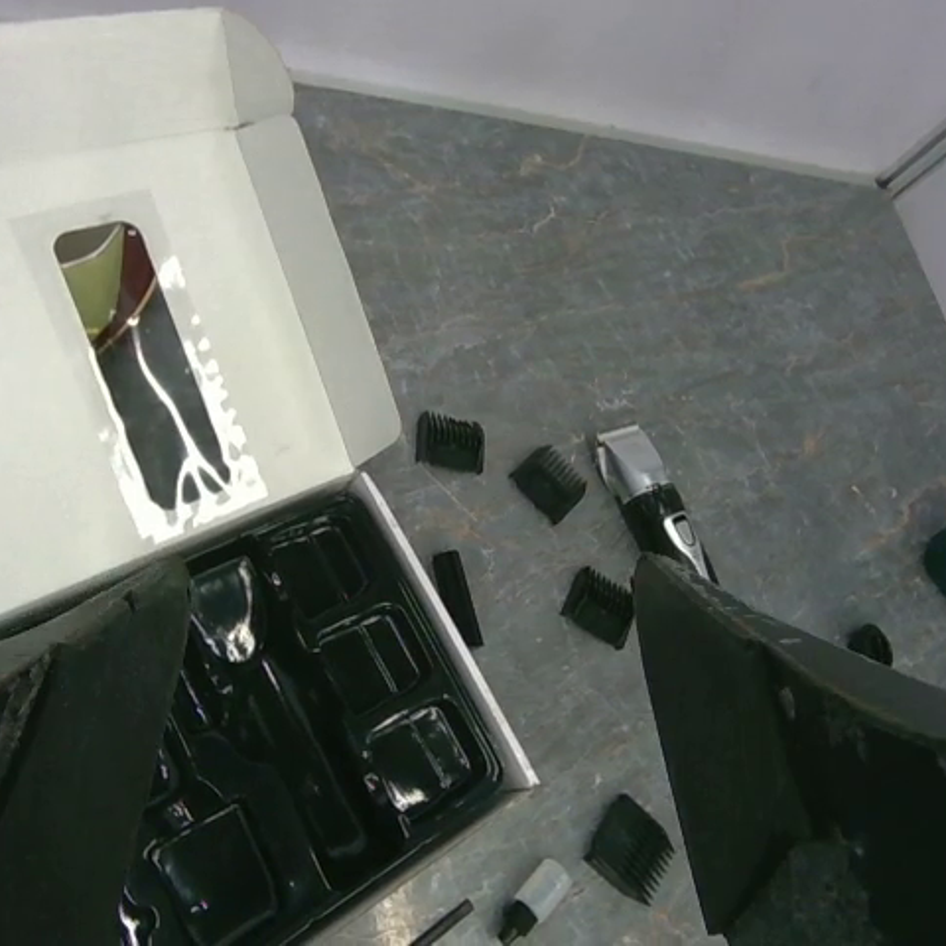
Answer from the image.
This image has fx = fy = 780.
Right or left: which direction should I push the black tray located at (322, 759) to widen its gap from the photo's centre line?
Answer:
left
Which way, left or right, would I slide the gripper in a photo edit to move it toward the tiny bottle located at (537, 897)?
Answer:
right
